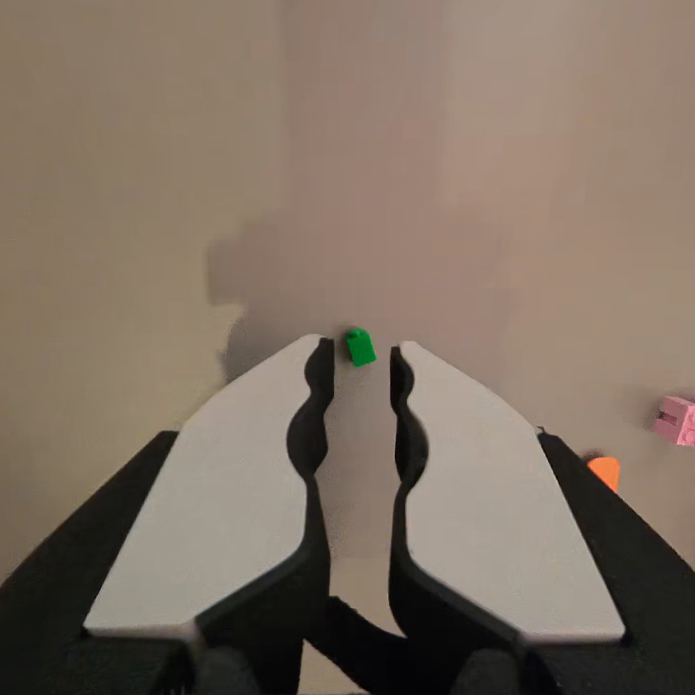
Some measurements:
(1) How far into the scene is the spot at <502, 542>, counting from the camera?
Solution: ~2.8 in.
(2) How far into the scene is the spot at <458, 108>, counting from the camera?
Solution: ~6.7 in.
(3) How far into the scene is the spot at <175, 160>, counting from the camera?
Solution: ~6.3 in.
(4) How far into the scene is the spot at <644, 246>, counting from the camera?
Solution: ~7.5 in.
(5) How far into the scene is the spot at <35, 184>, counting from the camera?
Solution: ~6.1 in.
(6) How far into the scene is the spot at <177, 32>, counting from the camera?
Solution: ~6.0 in.
